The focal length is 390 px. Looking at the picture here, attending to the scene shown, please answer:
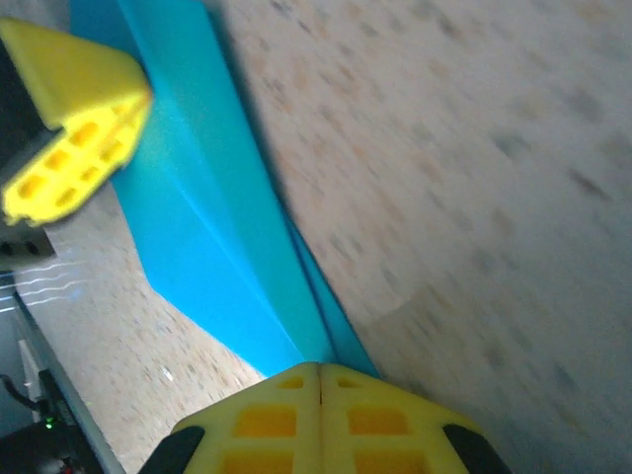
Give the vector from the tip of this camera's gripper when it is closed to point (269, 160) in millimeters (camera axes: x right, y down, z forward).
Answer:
(-13, -54, 2)

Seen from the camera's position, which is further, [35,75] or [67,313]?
[67,313]

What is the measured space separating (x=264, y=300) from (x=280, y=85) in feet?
0.181

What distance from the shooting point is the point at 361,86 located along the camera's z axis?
0.237 ft

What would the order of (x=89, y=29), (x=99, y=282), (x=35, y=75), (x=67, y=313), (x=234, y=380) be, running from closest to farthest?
(x=35, y=75) < (x=234, y=380) < (x=89, y=29) < (x=99, y=282) < (x=67, y=313)

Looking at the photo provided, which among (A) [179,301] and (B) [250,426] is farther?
(A) [179,301]

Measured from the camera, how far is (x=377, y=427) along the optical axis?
73 mm

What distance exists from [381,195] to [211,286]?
7.5cm

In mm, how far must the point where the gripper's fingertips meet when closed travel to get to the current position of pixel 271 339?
21

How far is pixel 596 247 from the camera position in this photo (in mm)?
51

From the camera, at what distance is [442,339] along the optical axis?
0.070 m

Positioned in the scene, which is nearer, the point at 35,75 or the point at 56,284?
the point at 35,75

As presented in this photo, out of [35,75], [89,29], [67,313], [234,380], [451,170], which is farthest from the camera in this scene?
[67,313]

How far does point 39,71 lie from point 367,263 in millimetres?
105

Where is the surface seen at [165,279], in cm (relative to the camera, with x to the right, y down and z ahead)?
(-6.0, 1.5, 15.3)

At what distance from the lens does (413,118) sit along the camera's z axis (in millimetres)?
66

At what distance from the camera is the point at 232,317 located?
121mm

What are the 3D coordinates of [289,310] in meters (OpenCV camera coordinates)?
(-0.007, 0.017, 0.097)

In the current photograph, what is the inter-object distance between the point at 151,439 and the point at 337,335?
0.175m

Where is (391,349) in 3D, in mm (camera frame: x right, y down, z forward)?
(15, 22, 78)

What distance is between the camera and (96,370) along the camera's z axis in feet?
0.893

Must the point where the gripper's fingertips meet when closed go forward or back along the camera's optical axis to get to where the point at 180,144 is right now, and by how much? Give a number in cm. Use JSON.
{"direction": "forward", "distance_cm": 3.0}

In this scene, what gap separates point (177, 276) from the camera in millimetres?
144

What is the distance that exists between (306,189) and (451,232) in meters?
0.035

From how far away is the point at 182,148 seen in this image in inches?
4.82

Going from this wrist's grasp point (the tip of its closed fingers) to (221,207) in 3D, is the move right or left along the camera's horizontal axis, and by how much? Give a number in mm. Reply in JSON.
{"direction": "left", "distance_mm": 29}

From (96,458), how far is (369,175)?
1.301 feet
